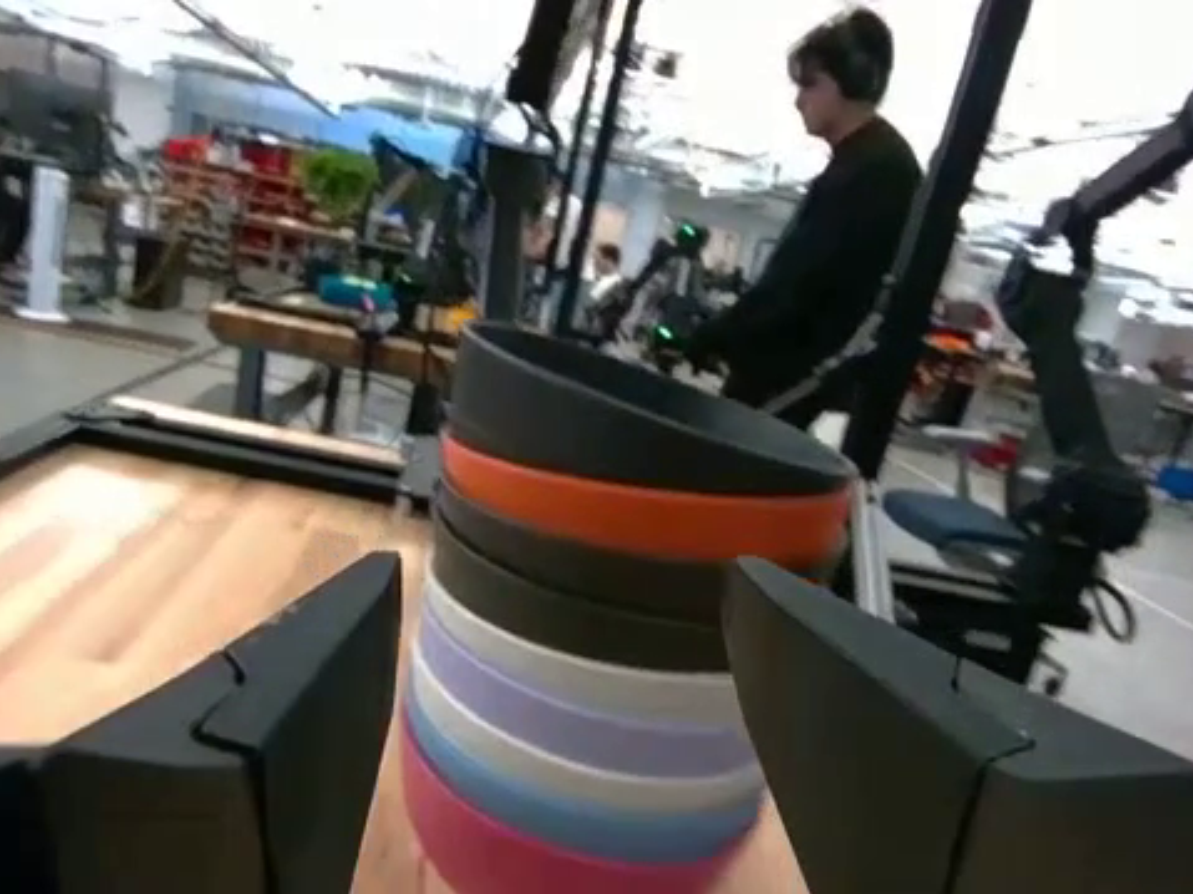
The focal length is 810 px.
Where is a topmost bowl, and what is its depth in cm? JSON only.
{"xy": [566, 412], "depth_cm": 23.6}
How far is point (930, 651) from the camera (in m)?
0.076
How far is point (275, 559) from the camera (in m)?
0.610
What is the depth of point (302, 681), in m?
0.070
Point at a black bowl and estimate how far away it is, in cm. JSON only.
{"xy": [561, 621], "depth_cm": 24.9}
